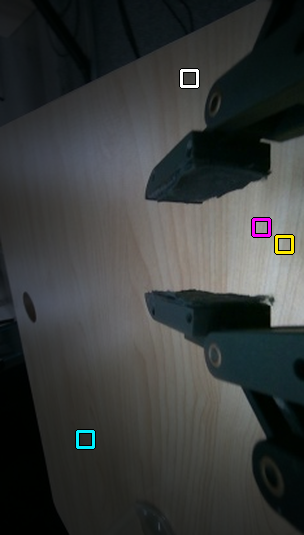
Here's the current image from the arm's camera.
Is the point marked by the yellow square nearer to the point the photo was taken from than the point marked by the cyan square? Yes
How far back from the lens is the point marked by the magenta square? Depth: 13.4 centimetres.
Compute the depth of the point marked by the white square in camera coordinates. Close to 14.5 centimetres.
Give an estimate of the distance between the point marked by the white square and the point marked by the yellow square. Straight line: 9.8 centimetres.
